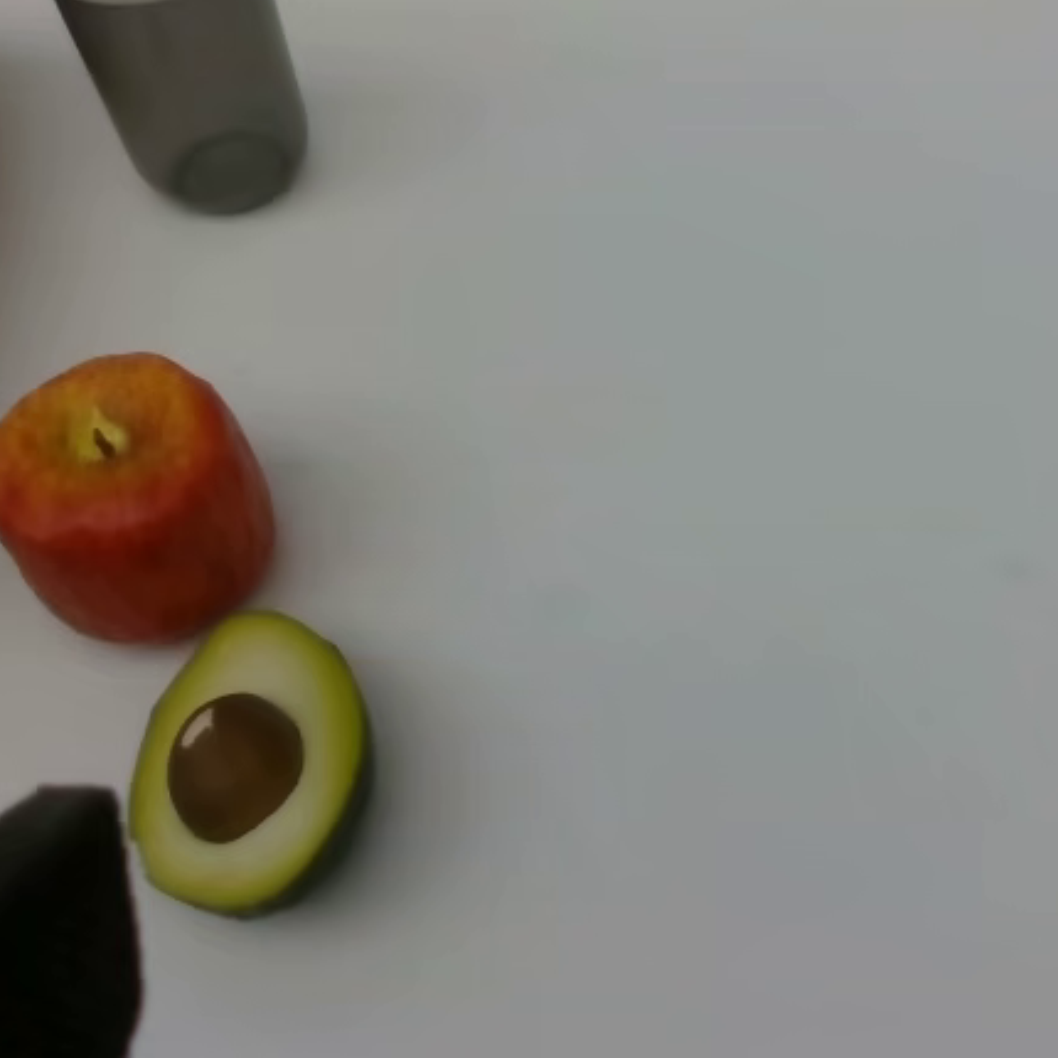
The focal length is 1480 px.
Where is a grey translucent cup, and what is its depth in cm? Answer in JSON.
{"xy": [183, 72], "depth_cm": 50.4}
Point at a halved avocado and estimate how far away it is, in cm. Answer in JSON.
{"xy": [249, 766], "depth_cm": 36.7}
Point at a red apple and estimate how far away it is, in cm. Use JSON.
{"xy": [126, 495], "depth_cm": 39.4}
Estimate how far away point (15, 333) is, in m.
0.526
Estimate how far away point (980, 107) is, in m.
0.594
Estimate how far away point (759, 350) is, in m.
0.514
